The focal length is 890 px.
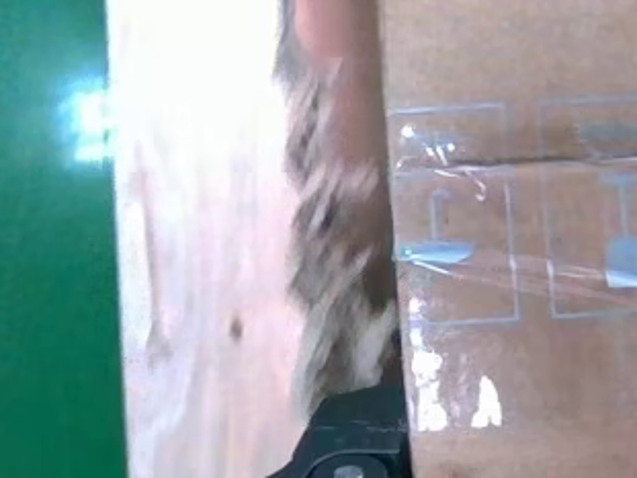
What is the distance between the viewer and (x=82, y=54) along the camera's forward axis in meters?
1.27

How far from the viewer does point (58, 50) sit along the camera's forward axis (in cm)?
128.6

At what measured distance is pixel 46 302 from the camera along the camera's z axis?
4.041 feet

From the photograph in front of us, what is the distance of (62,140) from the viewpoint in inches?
49.69

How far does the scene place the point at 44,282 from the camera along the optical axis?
1238mm

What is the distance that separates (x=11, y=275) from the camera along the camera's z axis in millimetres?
1255

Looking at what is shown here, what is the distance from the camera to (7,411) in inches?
48.33

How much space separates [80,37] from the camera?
1.28m

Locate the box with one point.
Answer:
(570, 253)
